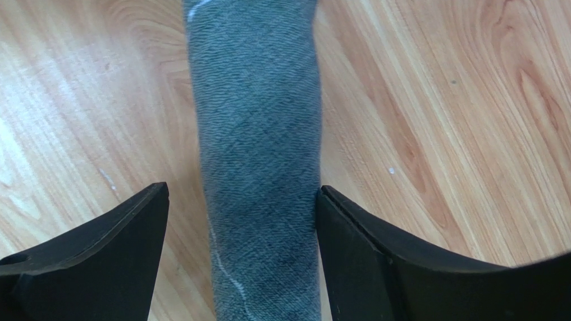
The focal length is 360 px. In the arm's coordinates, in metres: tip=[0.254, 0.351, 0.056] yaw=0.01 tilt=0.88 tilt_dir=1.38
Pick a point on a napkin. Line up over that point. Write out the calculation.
Napkin: pixel (257, 120)
Where the gripper would land: (239, 194)
Error right in the picture ≈ 0.006 m
Error up in the picture ≈ 0.030 m
Picture right, in the arm's axes = (cos(yaw), sin(yaw)) = (cos(0.01), sin(0.01)) = (1.000, 0.010)
Picture up, in the arm's axes = (-sin(yaw), cos(yaw)) = (-0.010, 1.000)
Move = error right * picture right + error up * picture up = 0.006 * (1.000, 0.010) + 0.030 * (-0.010, 1.000) = (0.006, 0.030) m
New position = tip + move = (0.254, 0.351) + (0.006, 0.030) = (0.260, 0.381) m
Length of the move = sqrt(0.006^2 + 0.030^2) = 0.031 m
Lined up before the move (within 0.02 m)? 0.031 >= 0.02, so no
